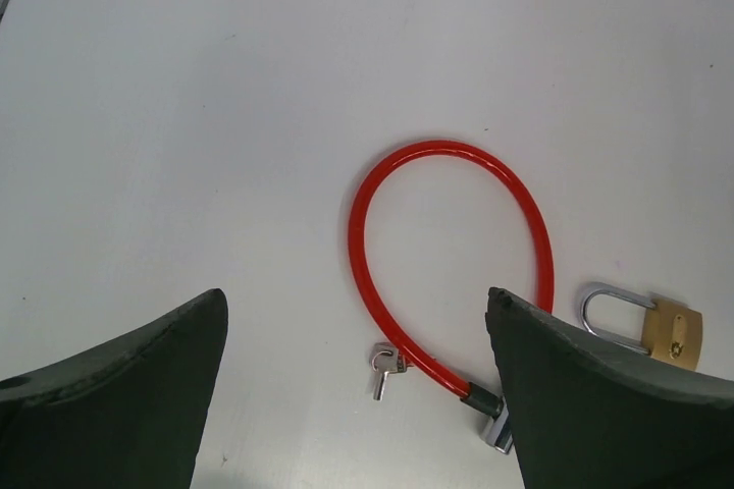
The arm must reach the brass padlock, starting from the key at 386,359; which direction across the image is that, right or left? Right.
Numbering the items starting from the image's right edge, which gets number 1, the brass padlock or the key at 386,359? The brass padlock.
